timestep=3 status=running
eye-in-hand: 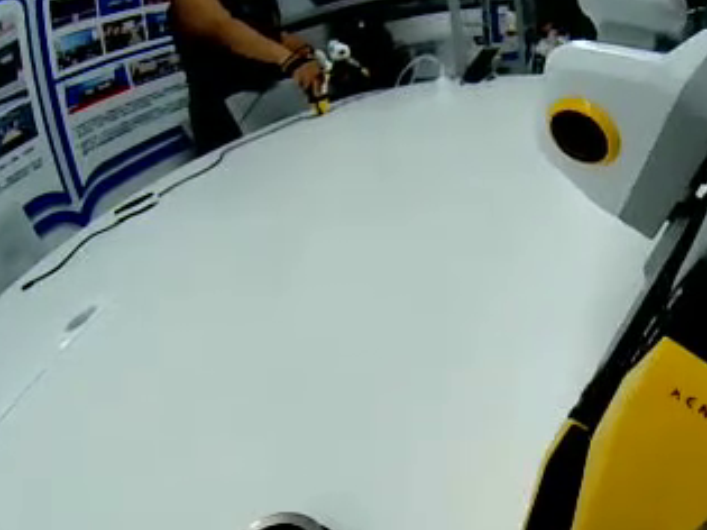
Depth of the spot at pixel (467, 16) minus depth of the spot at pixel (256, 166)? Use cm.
169.4
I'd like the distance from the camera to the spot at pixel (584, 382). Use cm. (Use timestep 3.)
18.6
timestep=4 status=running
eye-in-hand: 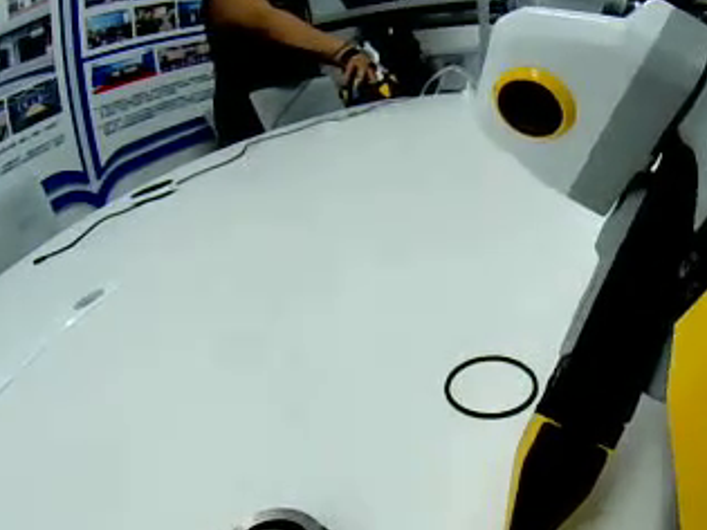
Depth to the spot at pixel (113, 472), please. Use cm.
21.3
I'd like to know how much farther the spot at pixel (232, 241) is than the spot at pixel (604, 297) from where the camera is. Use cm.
36.4
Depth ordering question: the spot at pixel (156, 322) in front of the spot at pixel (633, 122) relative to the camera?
no
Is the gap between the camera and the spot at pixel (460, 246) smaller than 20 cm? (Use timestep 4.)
no
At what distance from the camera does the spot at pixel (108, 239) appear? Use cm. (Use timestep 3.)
75.8
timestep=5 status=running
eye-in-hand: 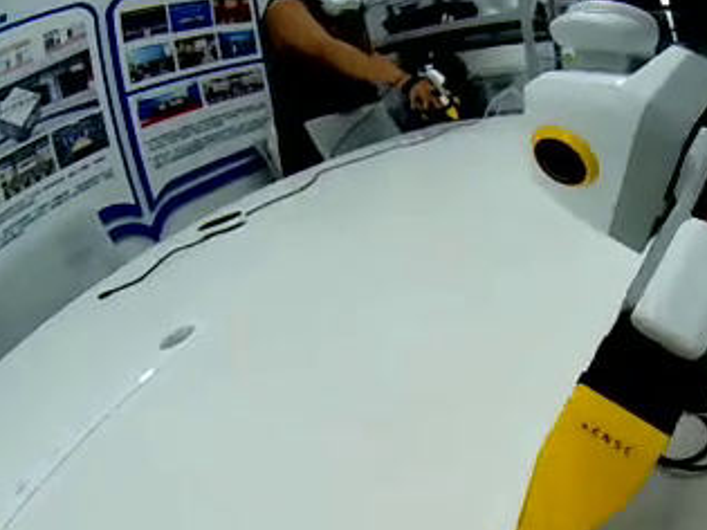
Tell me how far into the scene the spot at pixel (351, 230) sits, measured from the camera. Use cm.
60.9
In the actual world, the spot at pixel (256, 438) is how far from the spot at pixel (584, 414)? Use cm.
21.4
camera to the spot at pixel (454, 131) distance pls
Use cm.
138.5
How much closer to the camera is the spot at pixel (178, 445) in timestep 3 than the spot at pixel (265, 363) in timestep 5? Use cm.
12.1
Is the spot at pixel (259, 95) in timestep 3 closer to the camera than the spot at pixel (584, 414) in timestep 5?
no
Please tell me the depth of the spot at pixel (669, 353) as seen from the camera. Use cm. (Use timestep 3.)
6.7
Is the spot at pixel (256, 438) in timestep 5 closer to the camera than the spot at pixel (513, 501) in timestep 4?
no
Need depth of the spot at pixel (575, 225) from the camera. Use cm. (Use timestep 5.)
43.2
